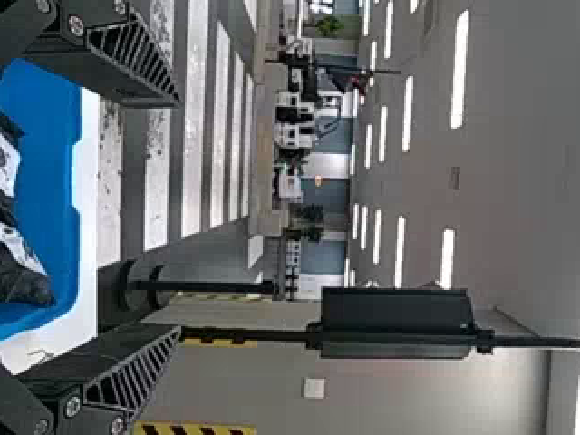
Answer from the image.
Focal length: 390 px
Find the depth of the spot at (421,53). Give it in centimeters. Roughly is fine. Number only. 592
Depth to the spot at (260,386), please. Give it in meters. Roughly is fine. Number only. 2.54
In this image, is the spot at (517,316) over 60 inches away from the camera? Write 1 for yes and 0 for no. 1
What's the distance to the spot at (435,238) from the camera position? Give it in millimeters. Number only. 4896
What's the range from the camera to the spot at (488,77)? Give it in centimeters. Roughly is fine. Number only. 362
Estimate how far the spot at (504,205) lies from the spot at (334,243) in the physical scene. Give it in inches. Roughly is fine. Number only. 347
